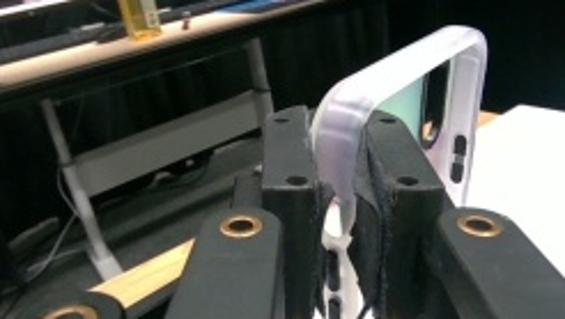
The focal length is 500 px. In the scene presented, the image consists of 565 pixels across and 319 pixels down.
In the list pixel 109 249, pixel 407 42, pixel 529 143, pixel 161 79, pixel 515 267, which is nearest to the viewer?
pixel 515 267

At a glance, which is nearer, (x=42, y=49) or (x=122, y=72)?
(x=122, y=72)

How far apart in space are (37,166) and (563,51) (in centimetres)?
170.0

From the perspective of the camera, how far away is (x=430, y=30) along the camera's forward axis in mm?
1479

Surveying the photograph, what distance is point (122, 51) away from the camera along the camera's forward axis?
1.123m

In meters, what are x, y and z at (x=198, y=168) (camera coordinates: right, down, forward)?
(-0.371, 0.042, 2.238)

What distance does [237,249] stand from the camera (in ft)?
0.234

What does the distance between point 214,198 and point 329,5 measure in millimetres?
951

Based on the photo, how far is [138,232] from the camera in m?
1.846

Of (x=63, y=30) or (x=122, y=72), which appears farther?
(x=63, y=30)

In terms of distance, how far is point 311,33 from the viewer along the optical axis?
2.442m

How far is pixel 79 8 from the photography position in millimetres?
1505

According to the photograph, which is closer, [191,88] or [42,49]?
[42,49]

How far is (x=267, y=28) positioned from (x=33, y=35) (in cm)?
75.2

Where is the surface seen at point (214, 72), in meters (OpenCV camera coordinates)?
(-0.279, -0.361, 2.085)

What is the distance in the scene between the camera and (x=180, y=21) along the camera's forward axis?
1452 millimetres

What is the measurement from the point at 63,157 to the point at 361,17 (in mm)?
1683

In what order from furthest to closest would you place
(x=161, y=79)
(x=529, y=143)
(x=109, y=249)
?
(x=161, y=79) → (x=109, y=249) → (x=529, y=143)

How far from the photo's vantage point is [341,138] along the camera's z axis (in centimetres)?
10.2

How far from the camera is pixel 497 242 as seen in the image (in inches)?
2.85

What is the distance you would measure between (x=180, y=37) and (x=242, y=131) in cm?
78.1

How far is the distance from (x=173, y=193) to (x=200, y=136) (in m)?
0.376

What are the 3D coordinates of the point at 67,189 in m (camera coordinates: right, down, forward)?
(-0.685, 0.096, 1.607)
